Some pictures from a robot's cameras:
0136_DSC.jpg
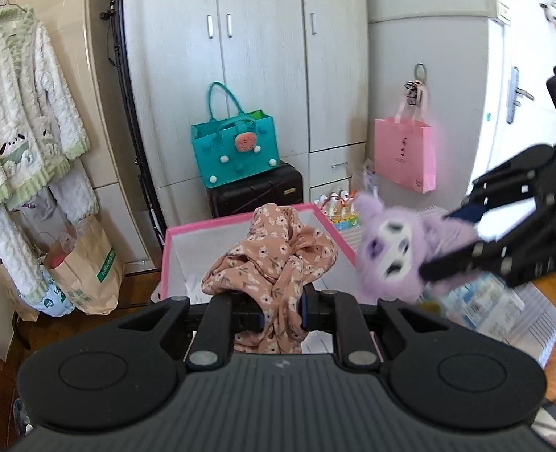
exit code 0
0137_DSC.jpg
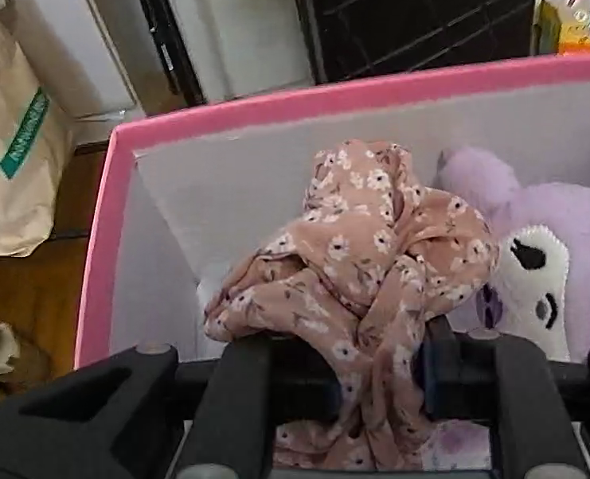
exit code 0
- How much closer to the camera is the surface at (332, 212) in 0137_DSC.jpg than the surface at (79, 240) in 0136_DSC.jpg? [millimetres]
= 686
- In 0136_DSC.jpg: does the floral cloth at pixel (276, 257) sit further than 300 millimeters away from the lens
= Nope.
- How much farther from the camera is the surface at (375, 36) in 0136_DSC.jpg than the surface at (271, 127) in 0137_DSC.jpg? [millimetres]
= 807
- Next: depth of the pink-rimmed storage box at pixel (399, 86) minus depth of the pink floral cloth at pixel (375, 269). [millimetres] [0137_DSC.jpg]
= 49
